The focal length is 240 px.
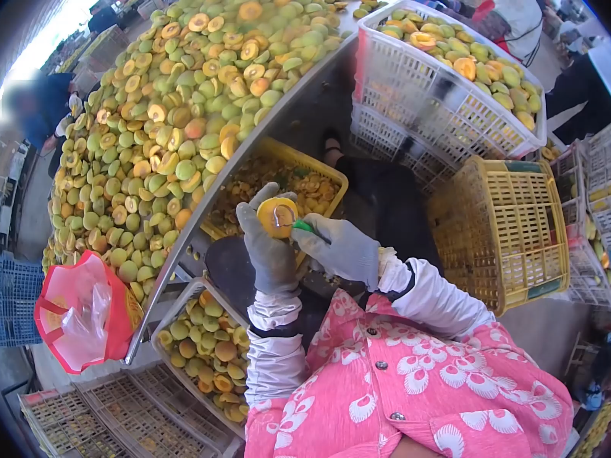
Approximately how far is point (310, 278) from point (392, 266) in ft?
2.01

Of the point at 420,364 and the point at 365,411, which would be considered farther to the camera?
the point at 420,364

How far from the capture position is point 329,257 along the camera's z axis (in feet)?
0.99

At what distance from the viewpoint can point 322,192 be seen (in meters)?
0.69

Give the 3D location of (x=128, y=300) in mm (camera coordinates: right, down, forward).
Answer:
(-405, 157, 404)

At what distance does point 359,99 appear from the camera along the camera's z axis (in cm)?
63.8

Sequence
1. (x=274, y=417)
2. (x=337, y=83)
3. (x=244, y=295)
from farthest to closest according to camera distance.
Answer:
(x=337, y=83) > (x=244, y=295) > (x=274, y=417)

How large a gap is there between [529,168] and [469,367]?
51.5 centimetres

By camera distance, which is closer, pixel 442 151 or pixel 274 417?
pixel 274 417

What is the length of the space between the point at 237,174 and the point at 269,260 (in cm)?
60.2

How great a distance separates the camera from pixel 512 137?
1.129 feet

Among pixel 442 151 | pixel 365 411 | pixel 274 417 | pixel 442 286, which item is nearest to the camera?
pixel 365 411

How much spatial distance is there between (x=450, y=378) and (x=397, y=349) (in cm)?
8.9

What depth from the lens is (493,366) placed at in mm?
164

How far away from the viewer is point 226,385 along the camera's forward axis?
58.7 centimetres

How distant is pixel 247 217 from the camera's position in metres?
0.29

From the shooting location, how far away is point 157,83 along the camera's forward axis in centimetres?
53.2

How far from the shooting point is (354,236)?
297 millimetres

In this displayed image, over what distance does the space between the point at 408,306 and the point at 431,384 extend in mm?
124

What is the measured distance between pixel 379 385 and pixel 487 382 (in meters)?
0.12

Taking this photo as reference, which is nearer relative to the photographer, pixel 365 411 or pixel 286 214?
pixel 365 411

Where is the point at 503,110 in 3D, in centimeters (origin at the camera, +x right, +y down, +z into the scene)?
(40.7, -25.6, 31.0)

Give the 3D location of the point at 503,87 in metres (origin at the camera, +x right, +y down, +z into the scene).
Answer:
(0.460, -0.344, 0.324)
